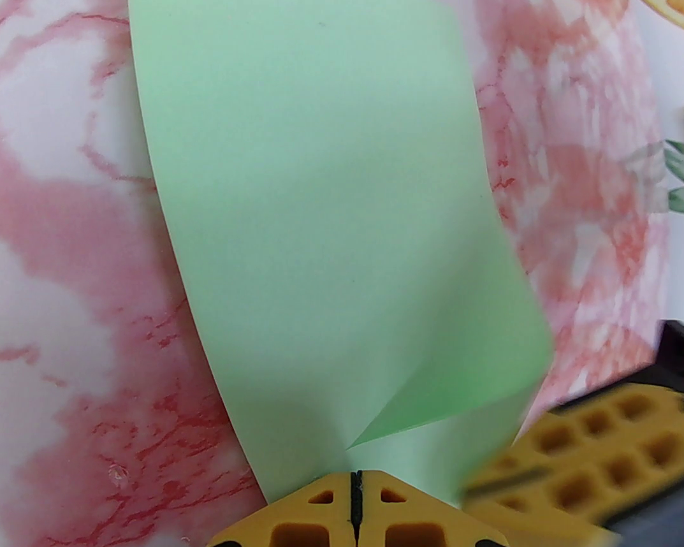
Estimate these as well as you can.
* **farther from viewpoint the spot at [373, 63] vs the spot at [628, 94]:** the spot at [628, 94]
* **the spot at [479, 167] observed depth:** 12 cm
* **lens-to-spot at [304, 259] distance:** 8 cm
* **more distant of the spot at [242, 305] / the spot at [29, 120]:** the spot at [242, 305]
